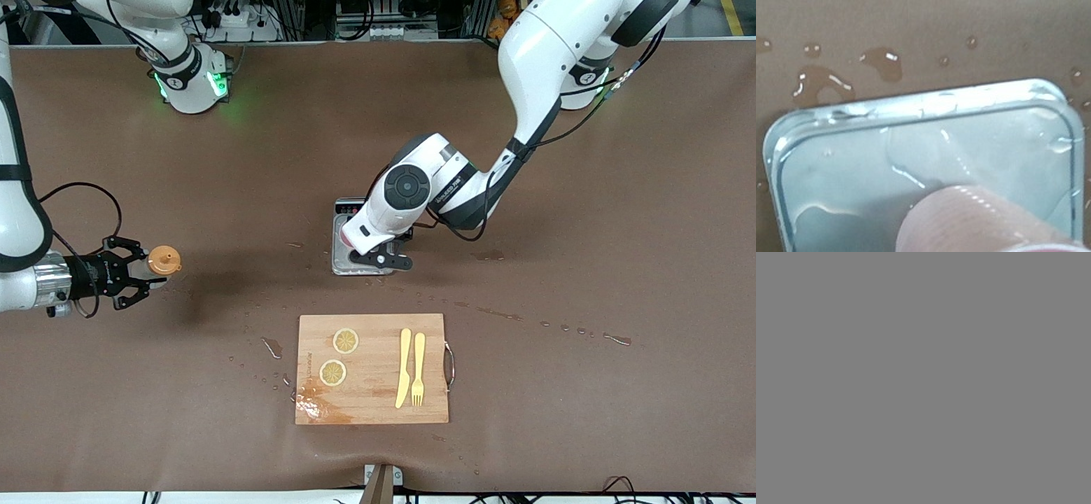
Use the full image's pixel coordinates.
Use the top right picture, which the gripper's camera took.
3D dist the spot at <815, 195> to the steel scale at pixel <839, 224> = 1.7 centimeters
distance the spot at <890, 49> to the spot at <833, 248> = 9.9 centimeters
measured distance the spot at <820, 30> to the spot at <801, 172> = 6.9 centimeters
depth of the spot at <890, 49> = 22.8 centimeters
greater camera distance (the steel scale at pixel <839, 224>, the spot at <1081, 59>) = the spot at <1081, 59>
estimated 3D distance, the spot at <1081, 59> to the spot at <853, 44> = 12.0 centimeters
viewer distance to the spot at <853, 44> = 22.4 centimeters
